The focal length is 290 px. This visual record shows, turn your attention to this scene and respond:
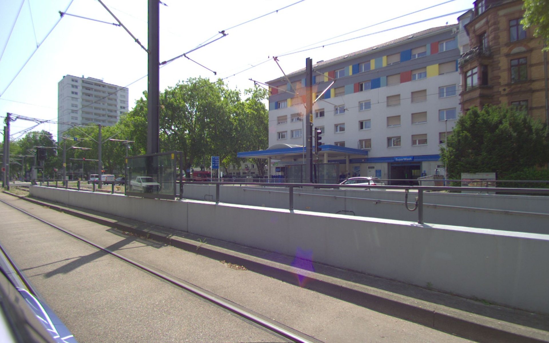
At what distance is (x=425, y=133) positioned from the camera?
3659 cm

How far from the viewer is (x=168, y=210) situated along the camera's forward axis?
7156 millimetres

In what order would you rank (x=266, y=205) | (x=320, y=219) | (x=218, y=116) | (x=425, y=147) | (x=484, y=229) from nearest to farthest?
(x=484, y=229)
(x=320, y=219)
(x=266, y=205)
(x=425, y=147)
(x=218, y=116)

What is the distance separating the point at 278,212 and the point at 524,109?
23887 mm

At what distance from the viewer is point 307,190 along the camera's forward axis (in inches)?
548

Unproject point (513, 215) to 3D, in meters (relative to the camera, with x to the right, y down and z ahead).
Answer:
(7.56, 1.36, 8.86)

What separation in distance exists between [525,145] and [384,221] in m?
15.1

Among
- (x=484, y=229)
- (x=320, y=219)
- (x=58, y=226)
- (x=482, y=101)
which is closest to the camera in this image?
(x=58, y=226)

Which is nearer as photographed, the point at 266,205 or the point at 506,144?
the point at 266,205

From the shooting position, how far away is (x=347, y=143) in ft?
143

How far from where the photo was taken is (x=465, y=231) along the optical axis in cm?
968

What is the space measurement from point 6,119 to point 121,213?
93.8ft

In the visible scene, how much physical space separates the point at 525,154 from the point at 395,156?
64.6 ft

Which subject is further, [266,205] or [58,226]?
[266,205]

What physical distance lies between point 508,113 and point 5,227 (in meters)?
29.4

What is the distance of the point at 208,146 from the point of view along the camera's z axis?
58937 millimetres

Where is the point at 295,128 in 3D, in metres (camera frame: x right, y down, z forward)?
(4.50, -7.15, 50.25)

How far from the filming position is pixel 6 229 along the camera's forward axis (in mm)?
8179

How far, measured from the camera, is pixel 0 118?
2772 cm

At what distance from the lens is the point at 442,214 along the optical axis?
1009 centimetres

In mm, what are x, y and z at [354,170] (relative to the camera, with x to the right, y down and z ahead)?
(12687, 49, 42988)

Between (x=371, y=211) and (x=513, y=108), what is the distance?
54.7ft
